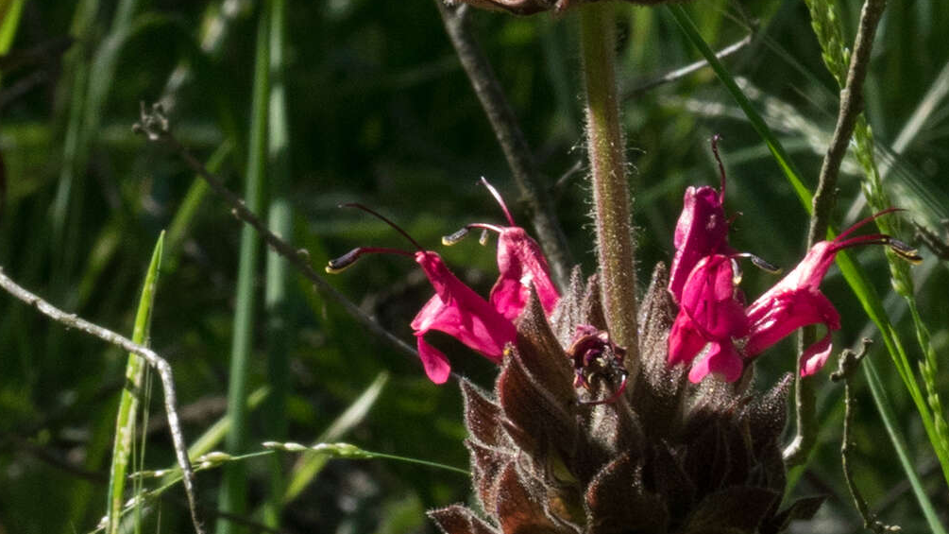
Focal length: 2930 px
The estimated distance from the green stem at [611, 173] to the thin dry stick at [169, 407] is 6 centimeters.
